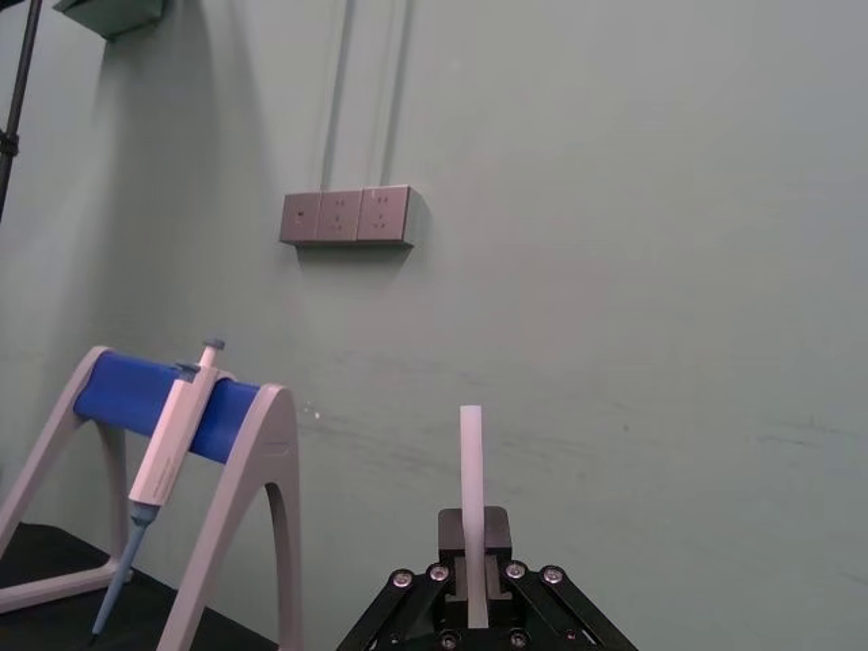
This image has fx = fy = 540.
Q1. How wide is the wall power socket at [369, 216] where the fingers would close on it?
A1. approx. 3.5 in

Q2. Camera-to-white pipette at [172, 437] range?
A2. approx. 17.4 in

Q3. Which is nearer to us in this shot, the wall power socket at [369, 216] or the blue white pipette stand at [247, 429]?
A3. the blue white pipette stand

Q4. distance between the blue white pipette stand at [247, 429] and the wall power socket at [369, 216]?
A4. approx. 19.7 in

